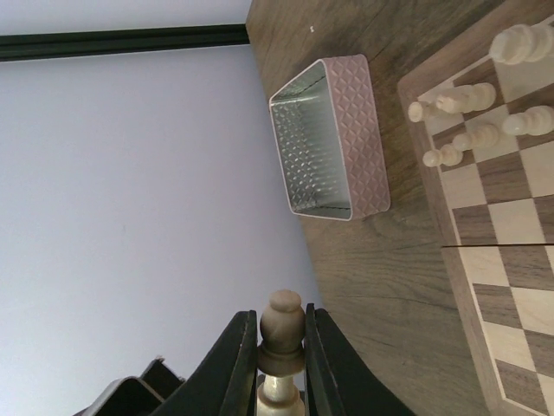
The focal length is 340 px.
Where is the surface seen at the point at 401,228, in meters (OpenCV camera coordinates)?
(0.135, 0.022, 0.361)

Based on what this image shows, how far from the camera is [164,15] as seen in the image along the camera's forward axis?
24.40 inches

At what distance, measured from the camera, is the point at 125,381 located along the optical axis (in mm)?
172

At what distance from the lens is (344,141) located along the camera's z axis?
1.124 feet

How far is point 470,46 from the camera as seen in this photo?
0.218 metres

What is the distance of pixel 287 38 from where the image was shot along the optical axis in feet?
1.651

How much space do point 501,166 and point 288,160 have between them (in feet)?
1.053

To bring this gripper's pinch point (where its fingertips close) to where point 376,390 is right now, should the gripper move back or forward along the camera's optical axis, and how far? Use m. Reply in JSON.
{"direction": "back", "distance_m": 0.040}

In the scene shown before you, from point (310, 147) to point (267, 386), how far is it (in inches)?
17.55

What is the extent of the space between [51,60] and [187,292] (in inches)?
19.23

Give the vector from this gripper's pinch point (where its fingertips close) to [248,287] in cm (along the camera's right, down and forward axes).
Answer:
(-5.2, 11.6, 54.5)

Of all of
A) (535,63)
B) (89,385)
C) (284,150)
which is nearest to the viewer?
(535,63)

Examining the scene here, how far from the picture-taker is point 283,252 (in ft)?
2.197

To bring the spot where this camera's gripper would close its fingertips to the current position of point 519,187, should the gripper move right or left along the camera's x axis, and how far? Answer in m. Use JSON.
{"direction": "right", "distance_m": 0.151}

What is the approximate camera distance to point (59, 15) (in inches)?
21.91

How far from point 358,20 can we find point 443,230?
0.760ft

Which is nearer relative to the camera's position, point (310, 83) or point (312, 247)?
point (310, 83)

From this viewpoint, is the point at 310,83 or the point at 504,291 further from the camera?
the point at 310,83

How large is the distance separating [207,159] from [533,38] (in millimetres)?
569

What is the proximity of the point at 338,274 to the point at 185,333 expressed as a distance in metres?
0.293

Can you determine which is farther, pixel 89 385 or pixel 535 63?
pixel 89 385

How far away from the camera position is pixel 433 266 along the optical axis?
32.9 cm

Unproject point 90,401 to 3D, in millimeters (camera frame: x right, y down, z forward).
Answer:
(-297, 311, 537)

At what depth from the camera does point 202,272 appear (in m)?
0.621

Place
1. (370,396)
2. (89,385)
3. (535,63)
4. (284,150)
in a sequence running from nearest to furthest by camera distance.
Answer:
1. (370,396)
2. (535,63)
3. (284,150)
4. (89,385)

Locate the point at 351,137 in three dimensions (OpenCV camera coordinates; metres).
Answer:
(0.077, -0.072, 0.345)

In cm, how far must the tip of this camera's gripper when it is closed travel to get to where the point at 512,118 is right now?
17.0
